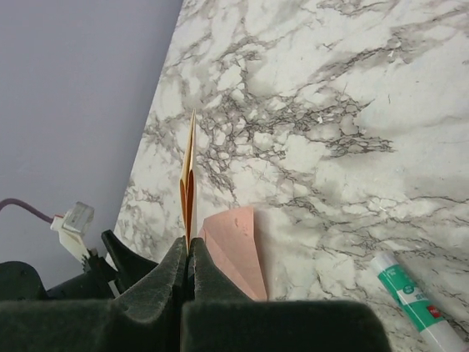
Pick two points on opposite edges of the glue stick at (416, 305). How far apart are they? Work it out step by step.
Real size ~ 2.0 cm
Edge pixels: (405, 314), (427, 297)
Size in the image = sqrt((427 - 405)**2 + (314 - 297)**2) = 28 px
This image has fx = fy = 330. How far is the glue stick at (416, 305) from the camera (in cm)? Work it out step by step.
Depth = focal length * real size / size in the image = 330 * 2.0 / 28 = 23.6 cm
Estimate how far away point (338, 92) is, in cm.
34.2
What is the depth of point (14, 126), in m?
0.641
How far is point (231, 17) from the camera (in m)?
0.537
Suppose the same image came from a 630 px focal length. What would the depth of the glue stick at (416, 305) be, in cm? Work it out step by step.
Depth = focal length * real size / size in the image = 630 * 2.0 / 28 = 45.0 cm
